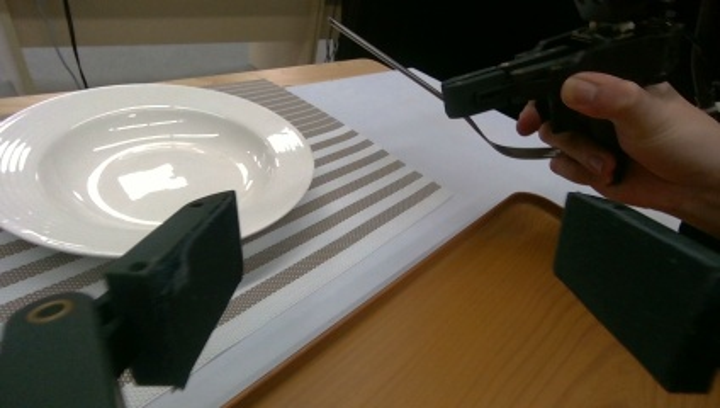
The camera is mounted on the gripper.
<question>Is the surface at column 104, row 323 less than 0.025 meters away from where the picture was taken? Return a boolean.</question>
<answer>False</answer>
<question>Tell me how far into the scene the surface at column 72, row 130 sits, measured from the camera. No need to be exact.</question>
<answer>About 0.27 meters</answer>
